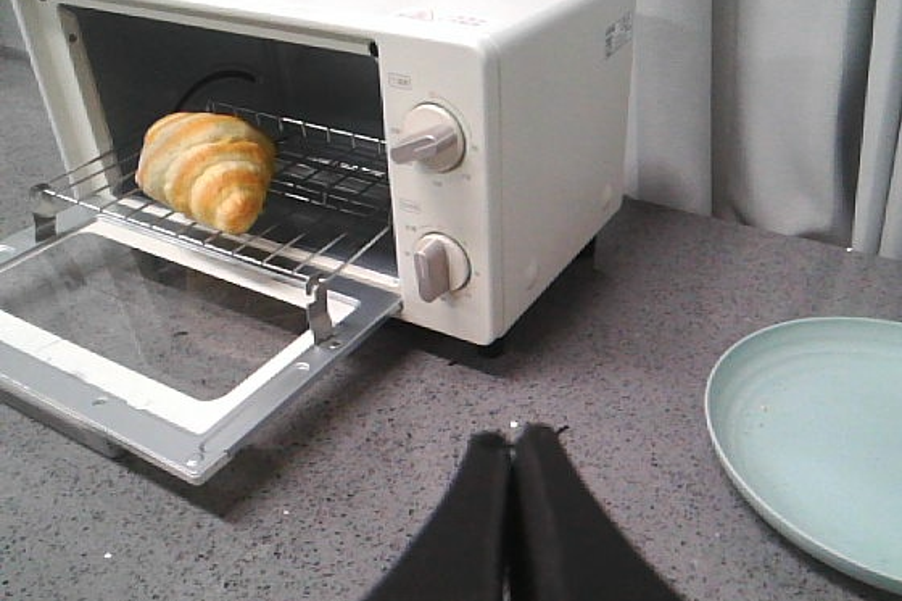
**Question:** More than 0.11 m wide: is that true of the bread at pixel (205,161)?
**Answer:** No

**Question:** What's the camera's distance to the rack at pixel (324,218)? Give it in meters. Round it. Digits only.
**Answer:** 0.60

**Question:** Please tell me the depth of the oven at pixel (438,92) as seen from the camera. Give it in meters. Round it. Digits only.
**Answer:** 0.40

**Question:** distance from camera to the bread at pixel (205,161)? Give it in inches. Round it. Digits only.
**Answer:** 19

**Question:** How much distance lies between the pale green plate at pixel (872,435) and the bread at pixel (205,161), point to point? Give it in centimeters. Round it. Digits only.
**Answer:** 42

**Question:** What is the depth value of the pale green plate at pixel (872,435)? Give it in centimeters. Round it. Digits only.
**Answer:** 44

